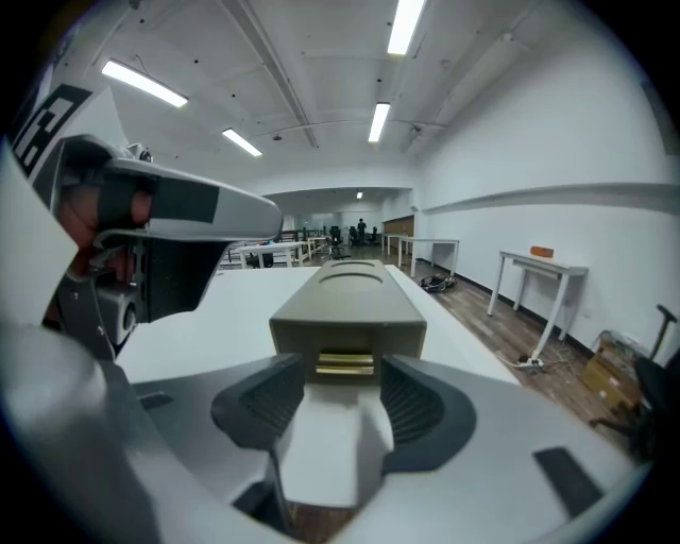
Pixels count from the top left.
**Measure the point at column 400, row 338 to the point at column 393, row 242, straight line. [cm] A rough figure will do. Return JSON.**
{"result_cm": 681}

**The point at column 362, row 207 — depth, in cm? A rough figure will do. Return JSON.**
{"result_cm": 578}

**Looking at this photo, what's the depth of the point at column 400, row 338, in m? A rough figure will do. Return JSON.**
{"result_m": 0.10}

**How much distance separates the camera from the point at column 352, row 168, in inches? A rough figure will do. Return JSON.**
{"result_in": 155}

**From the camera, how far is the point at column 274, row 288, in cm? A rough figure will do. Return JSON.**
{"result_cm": 39}

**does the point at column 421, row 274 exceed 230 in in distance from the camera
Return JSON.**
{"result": false}

